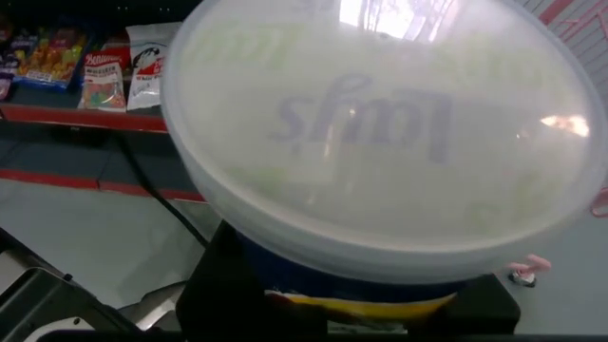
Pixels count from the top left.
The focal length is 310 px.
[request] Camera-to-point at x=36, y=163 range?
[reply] The depth is 1200 millimetres.
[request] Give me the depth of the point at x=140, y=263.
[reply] 1103 millimetres from the camera.
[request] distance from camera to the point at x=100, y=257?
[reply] Approximately 1122 millimetres.
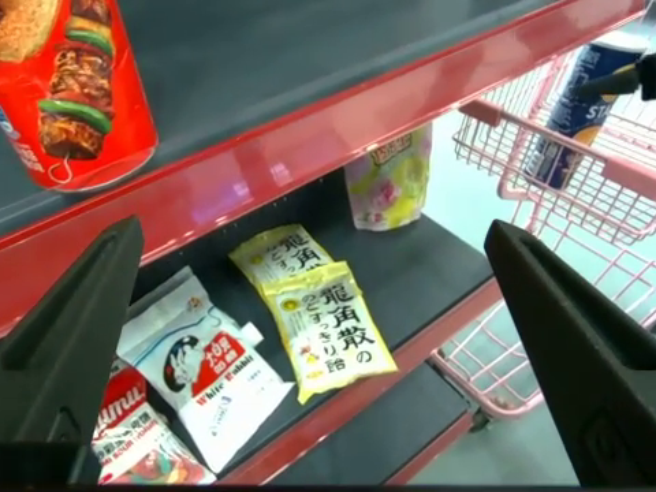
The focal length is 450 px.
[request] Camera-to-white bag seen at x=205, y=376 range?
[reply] The depth is 548 millimetres.
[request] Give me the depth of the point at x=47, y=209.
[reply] 194 millimetres from the camera.
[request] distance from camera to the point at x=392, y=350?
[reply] Approximately 625 millimetres.
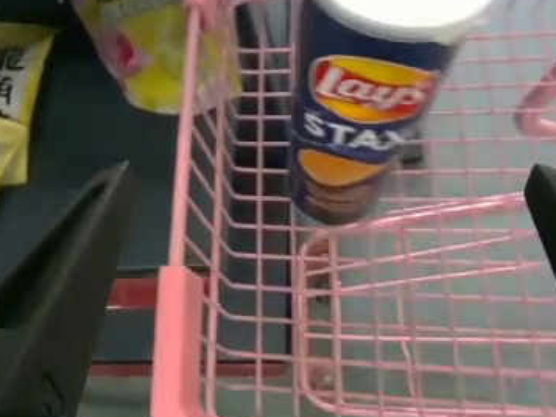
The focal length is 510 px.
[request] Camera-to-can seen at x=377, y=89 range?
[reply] The depth is 193 millimetres.
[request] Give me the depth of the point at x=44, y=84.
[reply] 550 millimetres from the camera.
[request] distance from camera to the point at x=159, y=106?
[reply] Approximately 494 millimetres.
